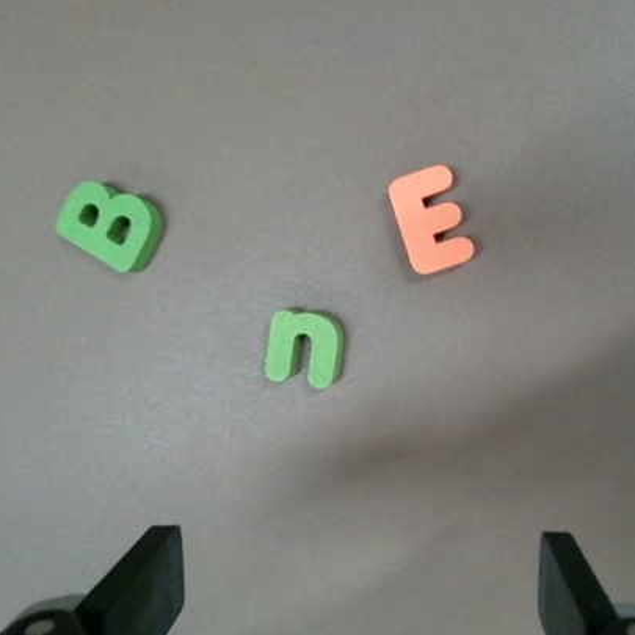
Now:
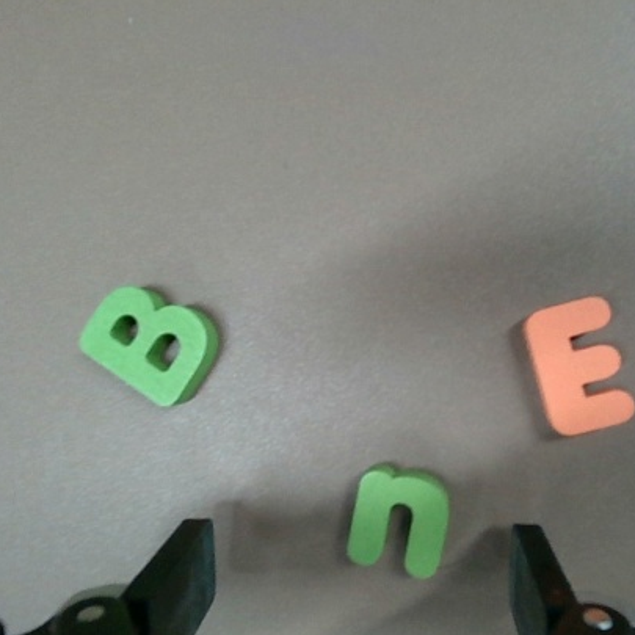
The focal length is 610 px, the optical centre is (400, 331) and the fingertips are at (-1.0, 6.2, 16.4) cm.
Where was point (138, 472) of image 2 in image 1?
[108, 323]
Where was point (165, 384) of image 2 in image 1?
[122, 255]
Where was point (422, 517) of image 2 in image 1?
[318, 343]
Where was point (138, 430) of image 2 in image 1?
[105, 291]
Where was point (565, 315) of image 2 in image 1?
[417, 181]
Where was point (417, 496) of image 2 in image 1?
[314, 327]
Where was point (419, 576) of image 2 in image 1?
[319, 386]
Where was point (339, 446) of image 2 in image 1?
[258, 296]
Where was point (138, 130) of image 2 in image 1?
[89, 58]
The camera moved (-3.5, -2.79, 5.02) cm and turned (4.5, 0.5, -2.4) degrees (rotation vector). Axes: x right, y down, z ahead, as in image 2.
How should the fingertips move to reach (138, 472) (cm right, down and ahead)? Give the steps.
Match in image 1: (108, 323)
Lens distortion: small
Without the rotation = (108, 323) rotated by (-4.5, -0.5, 2.4) degrees = (101, 359)
Disparity in y = 359 - 472 = -113 px
Pixels from centre = 359 - 331 = 28 px
Depth = (focal length * move down - pixels from centre * move ahead) / disparity = (610 * (-2.79) - 28 * 5.02) / (-113) = (-1701.9 - 140.56) / (-113) = -1842.46 / (-113) = 16.3 cm
Right of the camera = (x - centre x) * depth / focal length = (138 - 400) * 16.3 / 610 = -7.0 cm
Down from the camera = (y - centre y) * depth / focal length = (472 - 331) * 16.3 / 610 = 3.8 cm
Offset = (right, down, depth) - fingertips = (-7.0, 3.8, 16.3) - (-1.0, 6.2, 16.4) = (-6.0, -2.4, -0.1) cm
If I closed now, would that point be between the fingertips? no
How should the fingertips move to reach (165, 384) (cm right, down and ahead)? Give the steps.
Match in image 1: (122, 255)
Lens distortion: small
Without the rotation = (122, 255) rotated by (-4.5, -0.5, 2.4) degrees = (120, 291)
Disparity in y = 291 - 384 = -93 px
Pixels from centre = 291 - 331 = -40 px
Depth = (focal length * move down - pixels from centre * move ahead) / disparity = (610 * (-2.79) - (-40) * 5.02) / (-93) = (-1701.9 - (-200.8)) / (-93) = -1501.1 / (-93) = 16.1 cm
Right of the camera = (x - centre x) * depth / focal length = (165 - 400) * 16.1 / 610 = -6.2 cm
Down from the camera = (y - centre y) * depth / focal length = (384 - 331) * 16.1 / 610 = 1.4 cm
Offset = (right, down, depth) - fingertips = (-6.2, 1.4, 16.1) - (-1.0, 6.2, 16.4) = (-5.2, -4.8, -0.3) cm
If I closed now, would that point be between the fingertips? no
